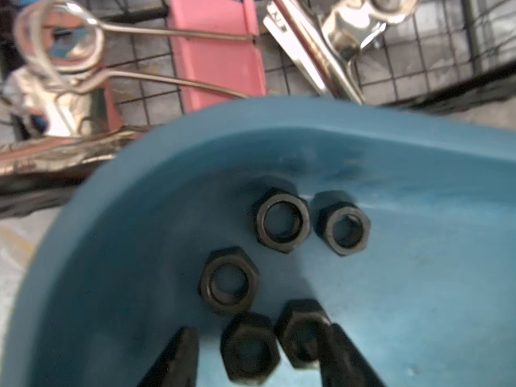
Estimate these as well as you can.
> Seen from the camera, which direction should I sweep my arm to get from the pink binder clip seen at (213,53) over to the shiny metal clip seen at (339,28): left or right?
right
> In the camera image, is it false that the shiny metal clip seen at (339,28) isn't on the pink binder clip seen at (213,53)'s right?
yes
